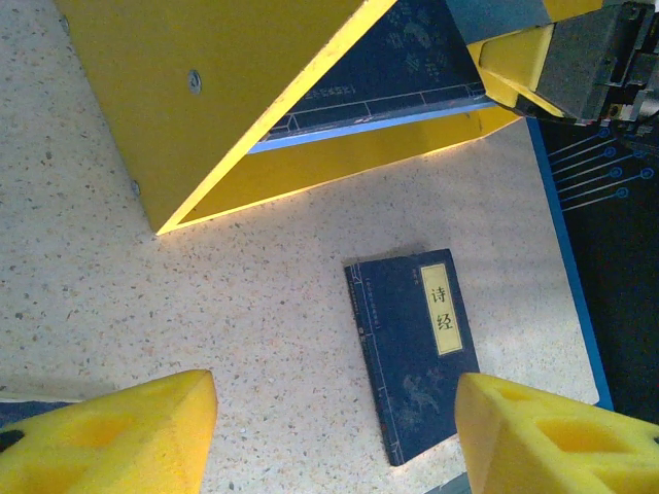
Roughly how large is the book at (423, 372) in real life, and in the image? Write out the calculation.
True size ≈ 18.2 cm
Endpoints: (397, 258), (440, 441)
Size in the image = sqrt((440 - 397)^2 + (441 - 258)^2) = 188 px
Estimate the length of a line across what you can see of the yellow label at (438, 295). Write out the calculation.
True size ≈ 9.1 cm
Endpoints: (432, 266), (450, 351)
Size in the image = sqrt((450 - 432)^2 + (351 - 266)^2) = 87 px
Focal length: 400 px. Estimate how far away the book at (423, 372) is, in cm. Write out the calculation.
Distance from the camera = focal length * true size / size in the image = 400 * 18.2 / 188 = 38.7 cm
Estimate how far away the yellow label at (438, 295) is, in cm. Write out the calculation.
Distance from the camera = focal length * true size / size in the image = 400 * 9.1 / 87 = 41.8 cm
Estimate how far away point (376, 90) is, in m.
0.229
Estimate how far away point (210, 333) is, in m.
0.296
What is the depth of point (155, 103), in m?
0.219
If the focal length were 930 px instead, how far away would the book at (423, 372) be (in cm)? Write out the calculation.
Distance from the camera = focal length * true size / size in the image = 930 * 18.2 / 188 = 90.0 cm
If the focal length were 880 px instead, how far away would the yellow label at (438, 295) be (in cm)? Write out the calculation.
Distance from the camera = focal length * true size / size in the image = 880 * 9.1 / 87 = 92.0 cm
